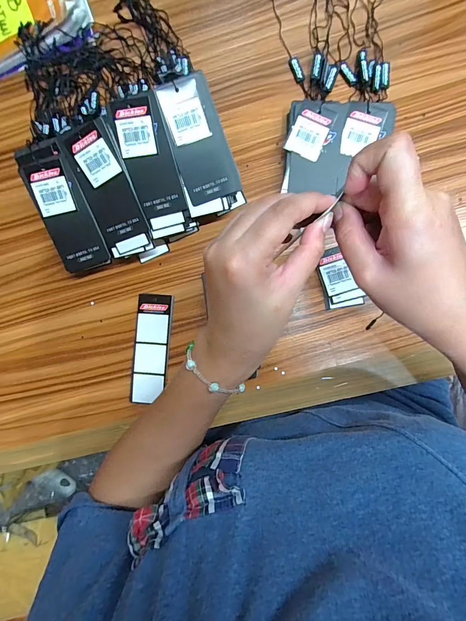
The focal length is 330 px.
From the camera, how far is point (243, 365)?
0.230 metres

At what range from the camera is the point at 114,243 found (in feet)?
1.142

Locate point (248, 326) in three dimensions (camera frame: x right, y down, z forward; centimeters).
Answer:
(1.0, 1.0, 21.0)

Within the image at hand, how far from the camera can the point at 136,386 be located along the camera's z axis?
360mm

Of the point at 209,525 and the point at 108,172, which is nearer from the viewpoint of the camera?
the point at 209,525

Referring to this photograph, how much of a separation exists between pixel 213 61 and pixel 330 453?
422 mm

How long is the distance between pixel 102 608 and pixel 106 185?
0.328m

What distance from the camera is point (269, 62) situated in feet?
1.217

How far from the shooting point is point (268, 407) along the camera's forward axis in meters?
0.350

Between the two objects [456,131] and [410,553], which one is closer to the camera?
[410,553]

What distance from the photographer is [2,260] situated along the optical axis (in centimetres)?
39.7

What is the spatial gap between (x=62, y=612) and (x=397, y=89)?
0.524 metres

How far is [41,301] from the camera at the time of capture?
1.265 ft

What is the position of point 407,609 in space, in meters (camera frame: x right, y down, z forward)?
(0.075, 0.128, 0.141)

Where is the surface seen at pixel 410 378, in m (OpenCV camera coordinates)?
(0.182, 0.069, 0.338)

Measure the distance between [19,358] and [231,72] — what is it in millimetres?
410

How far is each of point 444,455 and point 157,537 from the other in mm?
187

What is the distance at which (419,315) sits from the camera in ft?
0.626

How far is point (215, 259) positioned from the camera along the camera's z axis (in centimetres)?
19.4

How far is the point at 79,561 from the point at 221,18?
54.3 centimetres

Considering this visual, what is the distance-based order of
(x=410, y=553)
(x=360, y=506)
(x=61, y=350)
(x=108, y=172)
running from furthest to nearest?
(x=61, y=350) → (x=108, y=172) → (x=360, y=506) → (x=410, y=553)

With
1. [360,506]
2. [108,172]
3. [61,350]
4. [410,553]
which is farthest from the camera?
[61,350]

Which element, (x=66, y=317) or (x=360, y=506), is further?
(x=66, y=317)
